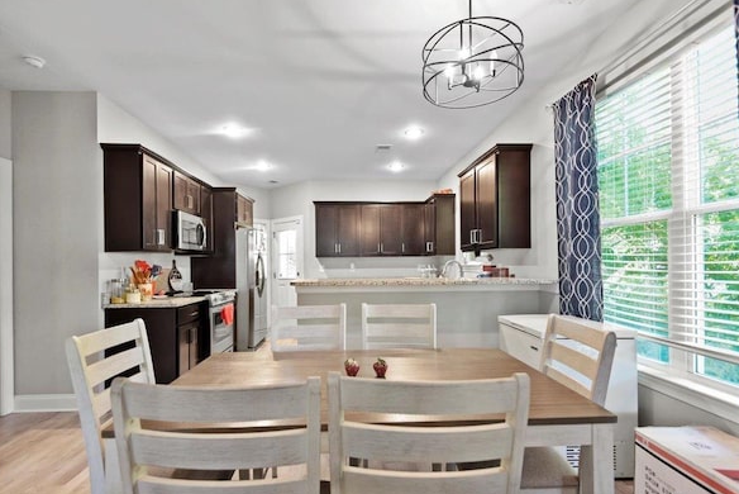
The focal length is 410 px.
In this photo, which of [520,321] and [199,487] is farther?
[520,321]

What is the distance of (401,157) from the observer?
19.2 feet

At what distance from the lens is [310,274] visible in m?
7.29

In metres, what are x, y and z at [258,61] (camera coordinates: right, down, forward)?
(-0.80, -1.34, 2.97)

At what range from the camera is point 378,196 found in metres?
7.47

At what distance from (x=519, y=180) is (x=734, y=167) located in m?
1.86

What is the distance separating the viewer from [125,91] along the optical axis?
3472 mm

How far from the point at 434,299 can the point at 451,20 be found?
2.10 m

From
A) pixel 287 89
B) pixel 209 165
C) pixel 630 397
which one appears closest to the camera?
pixel 630 397

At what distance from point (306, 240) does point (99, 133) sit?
406cm

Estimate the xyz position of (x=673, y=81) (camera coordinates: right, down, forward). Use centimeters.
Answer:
(161, -88, 221)

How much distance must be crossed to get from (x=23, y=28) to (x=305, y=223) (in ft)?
16.3

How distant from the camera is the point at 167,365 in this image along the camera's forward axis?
11.9ft

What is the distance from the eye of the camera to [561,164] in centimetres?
300

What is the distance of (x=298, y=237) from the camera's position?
24.4ft

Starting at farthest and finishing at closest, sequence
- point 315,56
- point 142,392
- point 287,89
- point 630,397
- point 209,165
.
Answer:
point 209,165 → point 287,89 → point 315,56 → point 630,397 → point 142,392

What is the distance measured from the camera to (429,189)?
7.56 m

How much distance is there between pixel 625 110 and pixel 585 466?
2.27m

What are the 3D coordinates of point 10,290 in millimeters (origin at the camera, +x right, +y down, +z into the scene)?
(-3003, 364, 3427)

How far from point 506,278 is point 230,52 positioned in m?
2.82

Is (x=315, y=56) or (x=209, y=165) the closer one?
(x=315, y=56)

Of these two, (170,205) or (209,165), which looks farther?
(209,165)

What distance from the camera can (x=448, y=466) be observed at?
1831 millimetres
